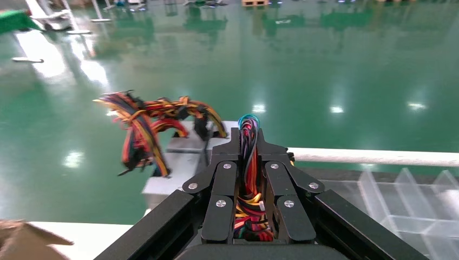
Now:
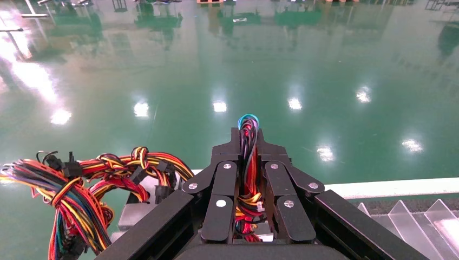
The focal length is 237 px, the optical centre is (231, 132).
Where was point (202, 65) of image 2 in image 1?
[243, 65]
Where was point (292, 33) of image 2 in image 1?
[338, 35]
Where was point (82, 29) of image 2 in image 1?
[138, 32]
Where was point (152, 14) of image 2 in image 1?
[200, 18]
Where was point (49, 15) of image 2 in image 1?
[112, 20]
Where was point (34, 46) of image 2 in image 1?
[98, 46]
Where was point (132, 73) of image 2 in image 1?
[179, 71]
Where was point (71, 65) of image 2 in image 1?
[126, 64]
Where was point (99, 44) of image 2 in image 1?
[151, 45]
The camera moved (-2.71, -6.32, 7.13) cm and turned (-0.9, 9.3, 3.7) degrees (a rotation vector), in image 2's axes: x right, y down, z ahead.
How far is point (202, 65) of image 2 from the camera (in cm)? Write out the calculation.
Same point in image 1: (243, 65)
Lens distortion: small
Corrected for the turn = (243, 65) rotated by (0.9, -9.3, -3.7) degrees = (200, 61)
Shift in y = 61 − 65 = -4 px, too small to triangulate
Depth by eye ≈ 263.7 cm
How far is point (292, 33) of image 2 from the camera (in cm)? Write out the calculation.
Same point in image 1: (338, 35)
Lens distortion: small
Corrected for the turn = (338, 35) rotated by (0.9, -9.3, -3.7) degrees = (289, 31)
Shift in x = 289 − 292 = -3 px, too small to triangulate
Depth by eye ≈ 341.0 cm
